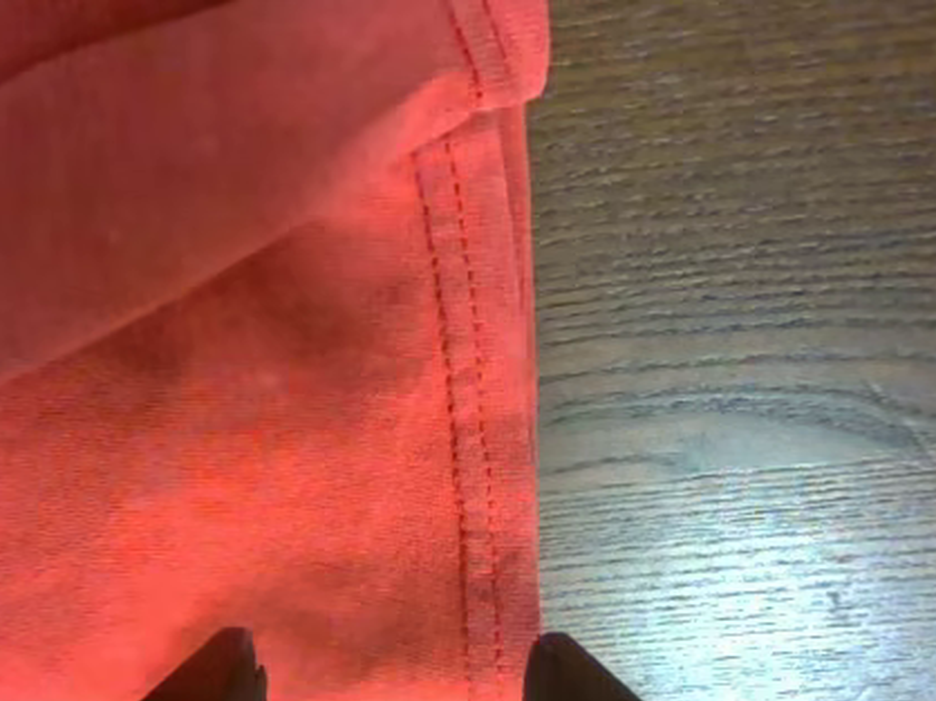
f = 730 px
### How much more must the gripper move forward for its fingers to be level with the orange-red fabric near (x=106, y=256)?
Along the tool axis, the orange-red fabric near (x=106, y=256) sits beyond the tool tip by 5.3 cm.

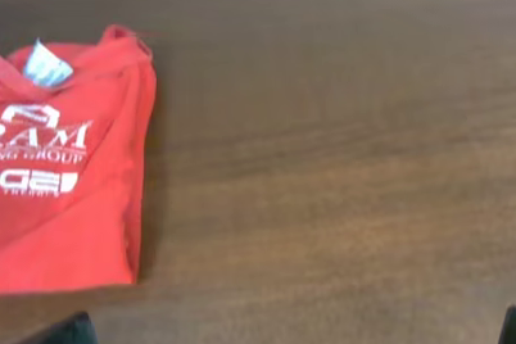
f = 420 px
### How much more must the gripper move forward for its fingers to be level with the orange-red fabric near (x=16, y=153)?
Along the tool axis, the orange-red fabric near (x=16, y=153) sits beyond the tool tip by 20.1 cm.

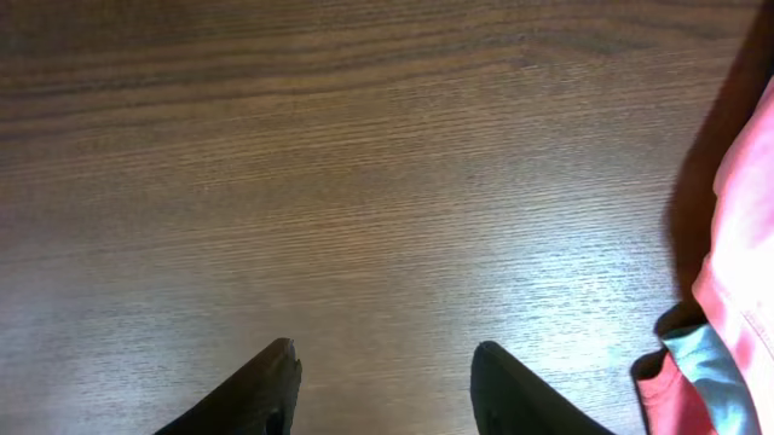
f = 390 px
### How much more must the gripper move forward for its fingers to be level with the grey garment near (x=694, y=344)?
Along the tool axis, the grey garment near (x=694, y=344) sits beyond the tool tip by 10.6 cm.

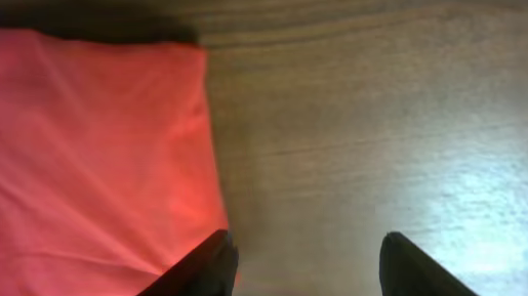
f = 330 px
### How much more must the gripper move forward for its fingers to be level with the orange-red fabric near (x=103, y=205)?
Along the tool axis, the orange-red fabric near (x=103, y=205) sits beyond the tool tip by 9.7 cm.

